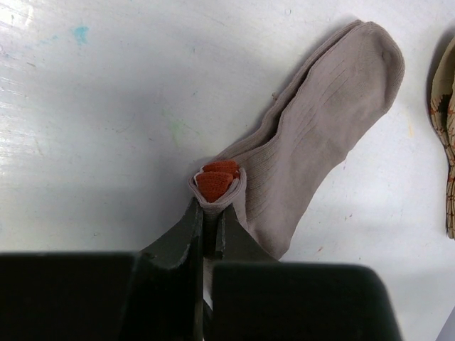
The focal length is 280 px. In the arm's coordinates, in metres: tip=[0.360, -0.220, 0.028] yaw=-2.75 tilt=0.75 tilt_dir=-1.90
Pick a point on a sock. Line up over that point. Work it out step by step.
Sock: pixel (441, 101)
Where the gripper would land: (200, 193)
Error right in the picture ≈ 0.223 m
Error up in the picture ≈ 0.047 m
Picture right, in the arm's axes = (cos(yaw), sin(yaw)) = (cos(-2.75), sin(-2.75)) = (-0.924, -0.382)
Picture up, in the arm's axes = (-sin(yaw), cos(yaw)) = (0.382, -0.924)
Move = error right * picture right + error up * picture up = 0.223 * (-0.924, -0.382) + 0.047 * (0.382, -0.924) = (-0.188, -0.129) m
New position = tip + move = (0.360, -0.220) + (-0.188, -0.129) = (0.172, -0.349) m
Length of the move = sqrt((-0.188)^2 + (-0.129)^2) = 0.228 m
Lined up before the move (within 0.02 m)? 0.228 >= 0.02, so no
